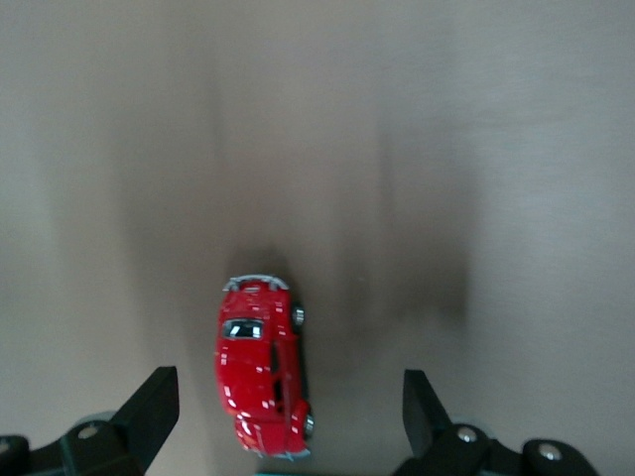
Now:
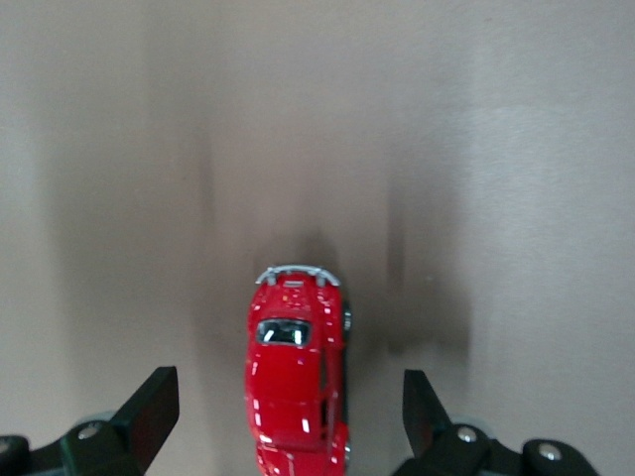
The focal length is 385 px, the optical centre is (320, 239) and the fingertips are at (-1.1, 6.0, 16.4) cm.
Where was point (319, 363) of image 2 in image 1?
[271, 352]
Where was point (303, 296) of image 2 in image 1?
[259, 299]
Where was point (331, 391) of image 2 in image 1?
[284, 374]
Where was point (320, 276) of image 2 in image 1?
[272, 282]
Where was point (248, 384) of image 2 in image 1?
[218, 372]
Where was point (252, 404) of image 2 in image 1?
[223, 388]
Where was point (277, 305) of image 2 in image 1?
[239, 308]
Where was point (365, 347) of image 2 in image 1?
[318, 337]
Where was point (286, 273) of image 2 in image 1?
[246, 281]
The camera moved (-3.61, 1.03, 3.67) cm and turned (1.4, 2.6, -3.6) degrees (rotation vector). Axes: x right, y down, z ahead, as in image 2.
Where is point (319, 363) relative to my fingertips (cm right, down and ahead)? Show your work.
In image 1: (271, 352)
Lens distortion: small
Corrected for the turn = (271, 352) rotated by (-1.4, -2.6, 3.6) degrees = (245, 359)
Shift in x = 245 − 319 = -74 px
Pixels from centre = 245 − 320 = -75 px
Depth = (focal length × move right − pixels from centre × move ahead) ÷ shift = (385 × (-3.61) − (-75) × 3.67) ÷ (-74) = (-1389.85 − (-275.25)) ÷ (-74) = -1114.6 ÷ (-74) = 15.1 cm
Right of the camera = (x − centre x) × depth ÷ focal length = (319 − 320) × 15.1 ÷ 385 = 0.0 cm
Down from the camera = (y − centre y) × depth ÷ focal length = (363 − 239) × 15.1 ÷ 385 = 4.9 cm
Offset = (right, down, depth) − fingertips = (0.0, 4.9, 15.1) − (-1.1, 6.0, 16.4) = (1.1, -1.1, -1.3) cm
Between the fingers? maybe
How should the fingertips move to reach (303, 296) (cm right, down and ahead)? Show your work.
In image 1: (259, 299)
Lens distortion: small
Corrected for the turn = (259, 299) rotated by (-1.4, -2.6, 3.6) degrees = (237, 305)
Shift in x = 237 − 303 = -66 px
Pixels from centre = 237 − 320 = -83 px
Depth = (focal length × move right − pixels from centre × move ahead) ÷ shift = (385 × (-3.61) − (-83) × 3.67) ÷ (-66) = (-1389.85 − (-304.61)) ÷ (-66) = -1085.24 ÷ (-66) = 16.4 cm
Right of the camera = (x − centre x) × depth ÷ focal length = (303 − 320) × 16.4 ÷ 385 = -0.7 cm
Down from the camera = (y − centre y) × depth ÷ focal length = (296 − 239) × 16.4 ÷ 385 = 2.4 cm
Offset = (right, down, depth) − fingertips = (-0.7, 2.4, 16.4) − (-1.1, 6.0, 16.4) = (0.4, -3.6, 0.0) cm
Between the fingers? no
